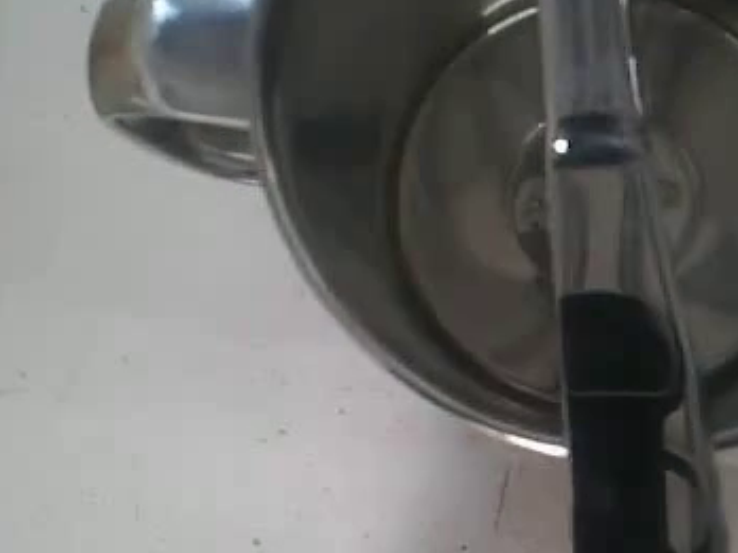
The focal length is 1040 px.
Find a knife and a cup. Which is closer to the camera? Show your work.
Knife: at (641, 549), depth ≈ 10.2 cm
Cup: at (446, 187), depth ≈ 18.9 cm
Compare the depths: 10.2 < 18.9
Closer: knife
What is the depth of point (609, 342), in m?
0.10
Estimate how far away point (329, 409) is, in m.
0.19
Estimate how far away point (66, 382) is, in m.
0.20
